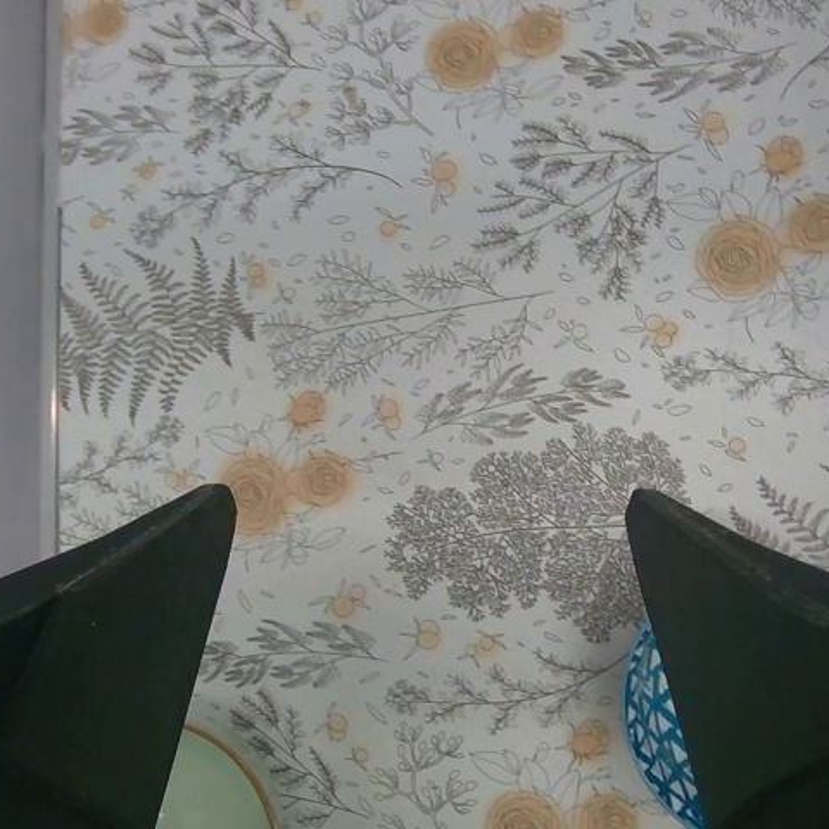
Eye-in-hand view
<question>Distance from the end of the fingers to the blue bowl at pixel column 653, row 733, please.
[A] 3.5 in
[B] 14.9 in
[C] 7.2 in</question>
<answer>C</answer>
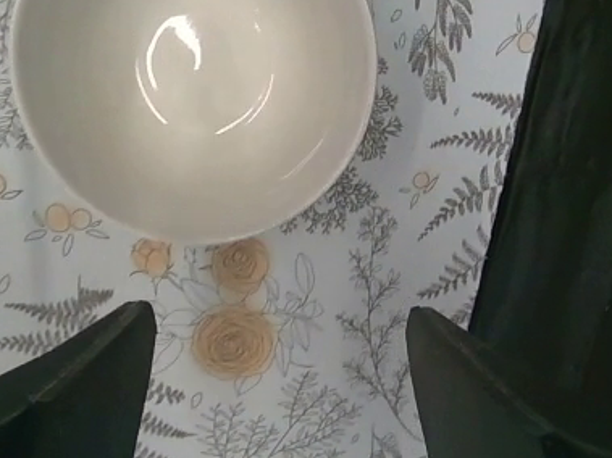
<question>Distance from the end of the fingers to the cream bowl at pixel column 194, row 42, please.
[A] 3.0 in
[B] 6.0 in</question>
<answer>B</answer>
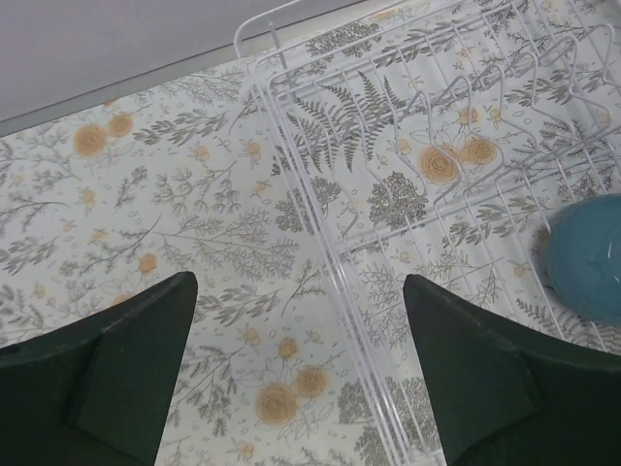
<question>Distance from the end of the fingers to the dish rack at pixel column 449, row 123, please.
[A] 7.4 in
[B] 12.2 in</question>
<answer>B</answer>
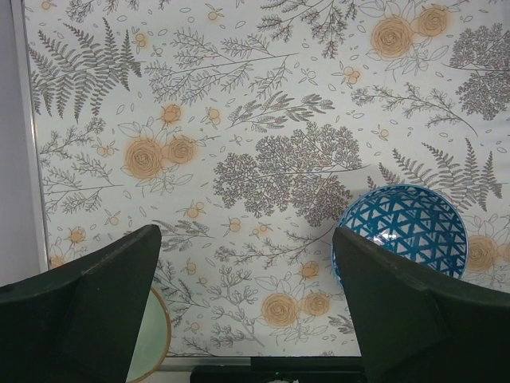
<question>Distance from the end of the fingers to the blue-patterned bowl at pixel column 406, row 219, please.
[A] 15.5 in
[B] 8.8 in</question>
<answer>B</answer>
